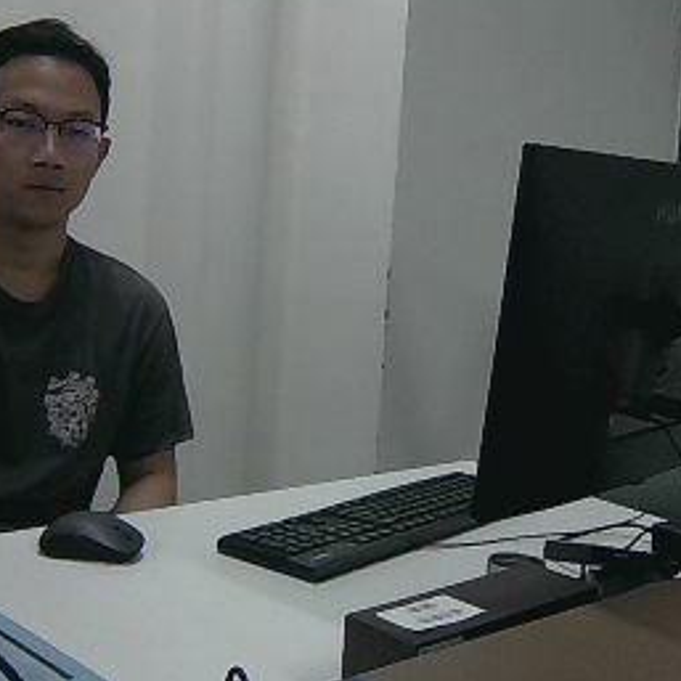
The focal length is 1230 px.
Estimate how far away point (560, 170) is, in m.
1.01
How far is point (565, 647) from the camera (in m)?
0.84
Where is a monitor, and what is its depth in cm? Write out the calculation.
Location: (618, 374)
Endpoints: (606, 497), (643, 160)
Apparent span = √((643 - 606)² + (497 - 160)²) = 339 px
Physical span ≈ 31.8 cm
Distance = focal length · physical span / apparent span = 1230 · 31.8 / 339 = 115.4 cm
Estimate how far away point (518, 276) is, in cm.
98.1
